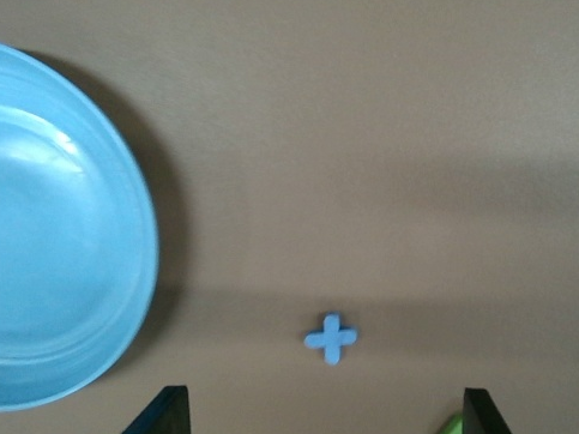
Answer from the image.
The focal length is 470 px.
Is the gripper's fingertip position past the blue plate near 61,227 after moving 20 cm forward? (Y/N) Answer: Y
Compared with the blue plate near 61,227, is the gripper farther left? (Y/N) Answer: N
Relative to where the blue cross-shaped letter near 333,336 is in the frame, is the blue plate near 61,227 up or down? Answer: Up
Does a forward move of 7.7 cm take the gripper's fingertips past the blue cross-shaped letter near 333,336? (Y/N) Answer: N
Getting the blue cross-shaped letter near 333,336 to the blue plate near 61,227 means moving it which way on screen, right or left? Answer: Left
